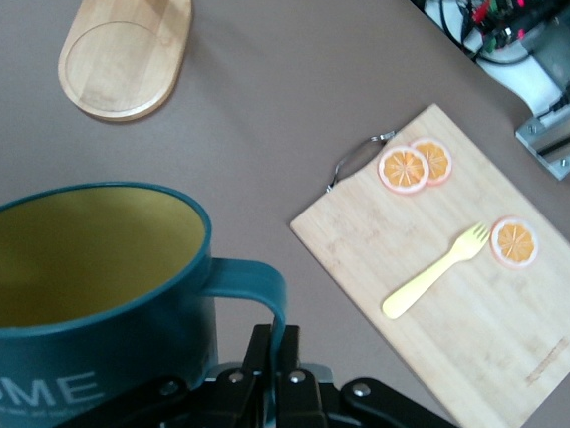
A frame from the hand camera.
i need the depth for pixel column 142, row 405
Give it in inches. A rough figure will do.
4 inches
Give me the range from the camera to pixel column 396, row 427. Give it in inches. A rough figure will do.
4 inches
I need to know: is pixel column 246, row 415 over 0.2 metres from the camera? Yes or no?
no
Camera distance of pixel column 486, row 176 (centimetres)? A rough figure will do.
46 centimetres
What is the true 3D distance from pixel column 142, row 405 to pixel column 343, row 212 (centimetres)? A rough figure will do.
36 centimetres
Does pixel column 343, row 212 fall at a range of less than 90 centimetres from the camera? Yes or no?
yes
